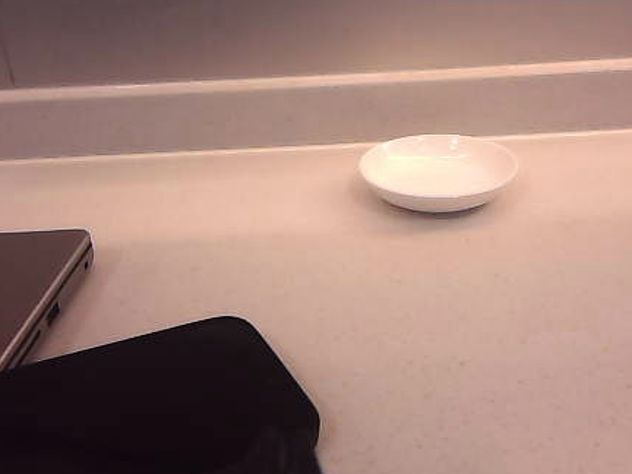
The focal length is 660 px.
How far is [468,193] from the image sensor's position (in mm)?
381

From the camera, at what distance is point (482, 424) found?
25.2 centimetres

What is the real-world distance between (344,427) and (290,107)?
302 mm

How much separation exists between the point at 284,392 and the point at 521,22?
35.3 centimetres

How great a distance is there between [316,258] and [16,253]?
0.156 meters

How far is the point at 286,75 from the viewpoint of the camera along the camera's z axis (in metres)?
0.508

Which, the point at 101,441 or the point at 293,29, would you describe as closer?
the point at 101,441

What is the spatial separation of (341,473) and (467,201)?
19.5cm

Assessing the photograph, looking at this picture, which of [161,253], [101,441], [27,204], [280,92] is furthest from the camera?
[280,92]

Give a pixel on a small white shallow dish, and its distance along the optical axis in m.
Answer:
(438, 170), 0.444 m

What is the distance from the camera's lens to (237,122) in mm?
512

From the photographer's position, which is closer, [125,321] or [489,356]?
[489,356]

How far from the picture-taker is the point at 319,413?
0.264m

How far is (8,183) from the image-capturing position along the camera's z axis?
496 millimetres

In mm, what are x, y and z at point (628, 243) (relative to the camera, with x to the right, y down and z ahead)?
(171, 4, 358)

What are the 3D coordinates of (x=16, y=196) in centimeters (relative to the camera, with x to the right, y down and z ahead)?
(-20.6, -2.8, 47.3)

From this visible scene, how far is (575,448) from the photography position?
239 millimetres

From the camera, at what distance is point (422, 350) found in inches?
11.49
